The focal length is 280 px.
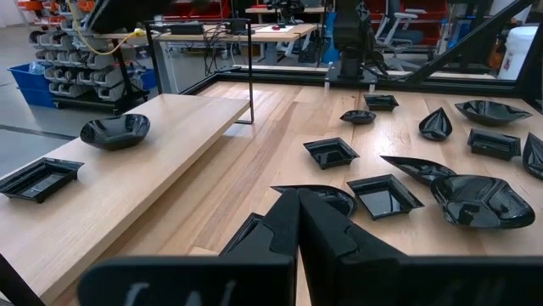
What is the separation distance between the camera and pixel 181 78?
3058mm

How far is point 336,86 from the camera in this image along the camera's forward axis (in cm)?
68.9

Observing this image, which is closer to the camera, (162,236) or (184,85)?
(162,236)

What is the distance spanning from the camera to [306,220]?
0.082 m

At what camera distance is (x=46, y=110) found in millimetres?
2946

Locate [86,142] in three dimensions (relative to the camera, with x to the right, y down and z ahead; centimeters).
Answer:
(-24.8, -1.8, 36.1)

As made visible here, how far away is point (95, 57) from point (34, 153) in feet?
3.190

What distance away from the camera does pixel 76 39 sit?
7.831 feet

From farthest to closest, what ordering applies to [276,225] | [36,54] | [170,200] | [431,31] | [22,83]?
[431,31], [22,83], [36,54], [170,200], [276,225]

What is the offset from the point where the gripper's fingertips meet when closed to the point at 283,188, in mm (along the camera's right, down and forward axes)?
(2, 22, 237)

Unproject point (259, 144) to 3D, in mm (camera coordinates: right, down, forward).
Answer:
(-24, -19, 458)

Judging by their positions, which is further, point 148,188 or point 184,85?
point 184,85

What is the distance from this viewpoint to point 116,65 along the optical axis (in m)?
2.684

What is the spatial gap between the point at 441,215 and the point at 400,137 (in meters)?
0.187

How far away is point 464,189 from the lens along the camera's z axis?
29.1 cm

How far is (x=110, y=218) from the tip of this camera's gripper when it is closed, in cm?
22.0

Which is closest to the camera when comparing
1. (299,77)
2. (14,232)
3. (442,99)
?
(14,232)

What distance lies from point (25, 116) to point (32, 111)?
10.3 cm

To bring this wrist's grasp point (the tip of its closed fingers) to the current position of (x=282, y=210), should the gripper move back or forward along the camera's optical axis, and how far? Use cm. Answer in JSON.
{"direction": "back", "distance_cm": 2.6}

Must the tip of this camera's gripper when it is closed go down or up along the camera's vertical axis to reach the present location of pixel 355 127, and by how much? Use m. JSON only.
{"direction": "up", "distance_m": 0.071}

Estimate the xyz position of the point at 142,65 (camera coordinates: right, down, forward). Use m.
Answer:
(-1.483, -1.019, 3.075)

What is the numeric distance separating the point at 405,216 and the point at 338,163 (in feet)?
0.380

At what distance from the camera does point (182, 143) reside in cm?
37.6

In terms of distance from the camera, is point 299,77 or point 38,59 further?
point 38,59

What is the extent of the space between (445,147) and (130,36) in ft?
8.086

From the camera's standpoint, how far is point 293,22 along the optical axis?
2.480 meters

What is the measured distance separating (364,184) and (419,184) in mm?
76
